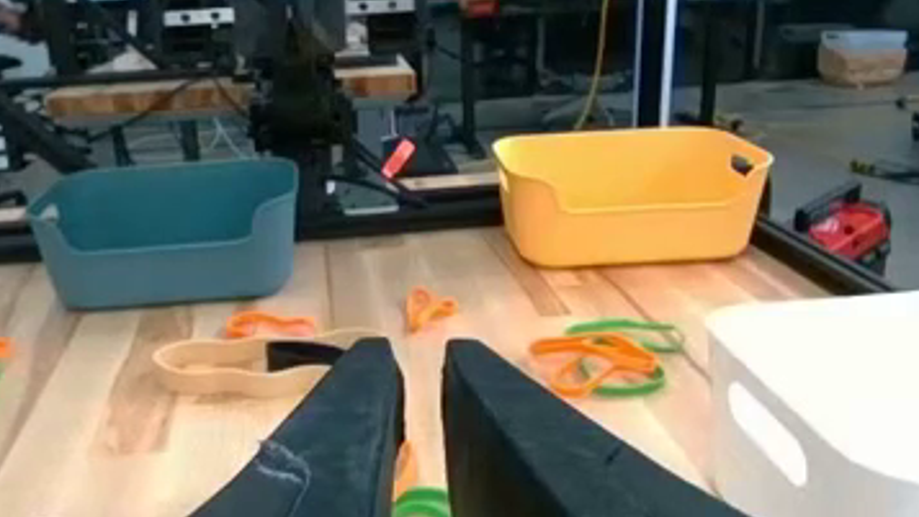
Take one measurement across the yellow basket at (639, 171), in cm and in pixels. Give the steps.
Physical span ~ 19.4 cm
Edge pixels: (503, 203), (762, 189)
Span in pixels = sqrt((762 - 503)**2 + (203 - 189)**2) = 259 px
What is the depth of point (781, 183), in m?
3.57
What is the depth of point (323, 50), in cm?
55.1
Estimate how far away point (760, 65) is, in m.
4.55
